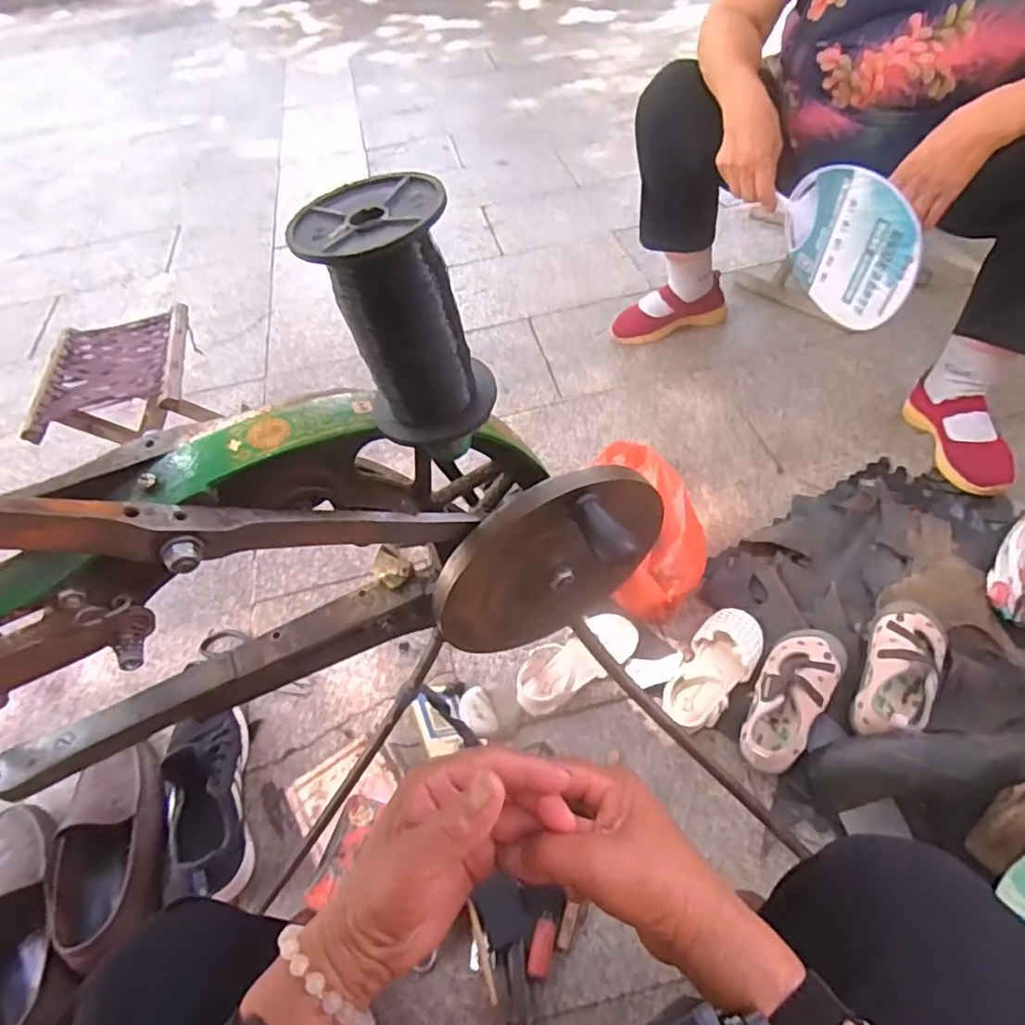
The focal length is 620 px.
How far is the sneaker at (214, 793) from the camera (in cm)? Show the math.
Edges: (218, 714), (223, 902)
Actual span across the view ≈ 23.4 cm
Apparent span = √((223 - 218)² + (902 - 714)²) = 188 px
Depth = focal length · actual span / apparent span = 620 · 23.4 / 188 = 77.2 cm
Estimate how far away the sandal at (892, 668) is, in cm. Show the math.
Edges: (914, 602), (882, 734)
Actual span across the view ≈ 15.5 cm
Apparent span = √((914 - 882)² + (734 - 602)²) = 136 px
Depth = focal length · actual span / apparent span = 620 · 15.5 / 136 = 70.7 cm
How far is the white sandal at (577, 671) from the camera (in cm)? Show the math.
Edges: (516, 700), (631, 621)
Actual span across the view ≈ 18.3 cm
Apparent span = √((631 - 516)² + (700 - 621)²) = 140 px
Depth = focal length · actual span / apparent span = 620 · 18.3 / 140 = 81.0 cm
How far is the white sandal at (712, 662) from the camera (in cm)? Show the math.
Edges: (746, 613), (682, 727)
Actual span across the view ≈ 16.7 cm
Apparent span = √((746 - 682)² + (727 - 613)²) = 131 px
Depth = focal length · actual span / apparent span = 620 · 16.7 / 131 = 79.0 cm
